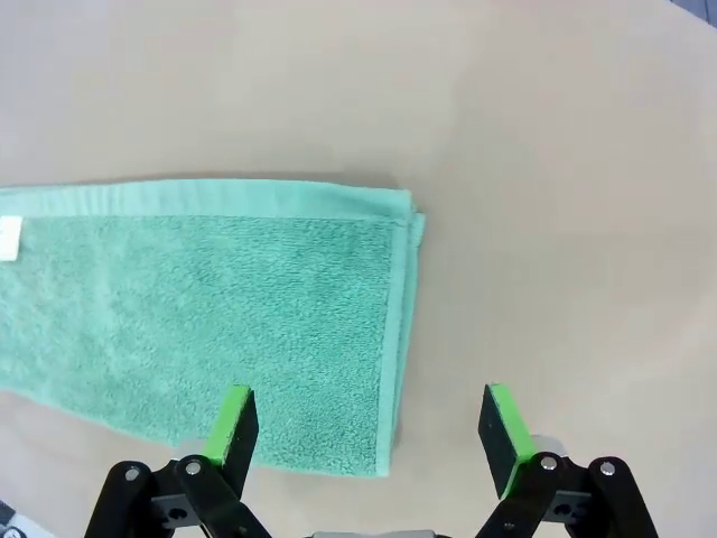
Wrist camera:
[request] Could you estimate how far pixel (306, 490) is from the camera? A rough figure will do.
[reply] Approx. 26 cm
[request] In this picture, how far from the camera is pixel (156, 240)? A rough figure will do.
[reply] Approx. 22 cm
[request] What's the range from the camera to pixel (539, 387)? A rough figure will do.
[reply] Approx. 22 cm
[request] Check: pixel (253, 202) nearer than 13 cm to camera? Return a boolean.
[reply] False
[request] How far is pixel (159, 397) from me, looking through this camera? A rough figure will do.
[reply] Approx. 24 cm
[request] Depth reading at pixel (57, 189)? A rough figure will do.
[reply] Approx. 21 cm
